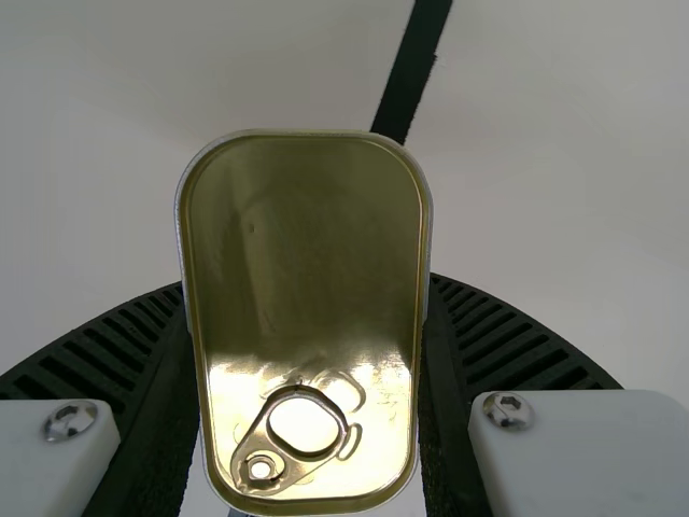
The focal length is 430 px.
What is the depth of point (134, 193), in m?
0.203
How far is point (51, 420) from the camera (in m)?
0.062
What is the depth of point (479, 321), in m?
0.094
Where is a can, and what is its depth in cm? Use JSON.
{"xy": [305, 225], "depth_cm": 9.3}
